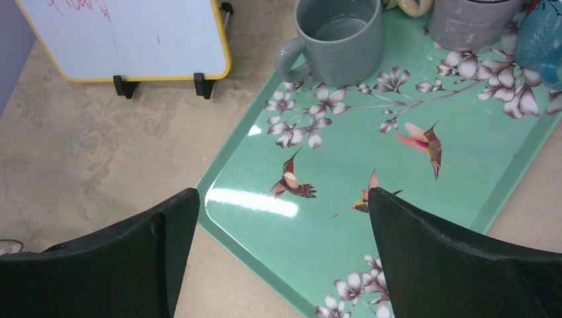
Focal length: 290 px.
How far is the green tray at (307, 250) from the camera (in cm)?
34.5
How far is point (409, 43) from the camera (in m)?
0.36
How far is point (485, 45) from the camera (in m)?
0.32
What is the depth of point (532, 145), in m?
0.29
